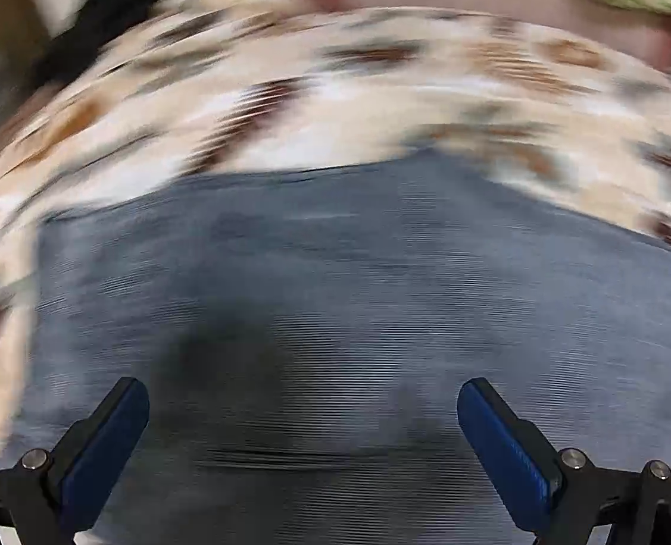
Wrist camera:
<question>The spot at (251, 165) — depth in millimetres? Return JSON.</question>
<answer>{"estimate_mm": 265}</answer>
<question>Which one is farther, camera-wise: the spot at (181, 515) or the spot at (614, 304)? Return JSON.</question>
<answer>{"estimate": "spot at (614, 304)"}</answer>
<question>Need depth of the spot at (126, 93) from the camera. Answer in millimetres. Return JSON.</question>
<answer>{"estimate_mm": 369}</answer>
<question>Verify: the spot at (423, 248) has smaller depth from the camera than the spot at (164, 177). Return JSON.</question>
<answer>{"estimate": true}</answer>
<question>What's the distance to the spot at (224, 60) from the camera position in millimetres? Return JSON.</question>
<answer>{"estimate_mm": 391}</answer>
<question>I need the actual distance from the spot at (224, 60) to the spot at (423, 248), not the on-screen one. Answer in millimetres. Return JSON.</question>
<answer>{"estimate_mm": 374}</answer>
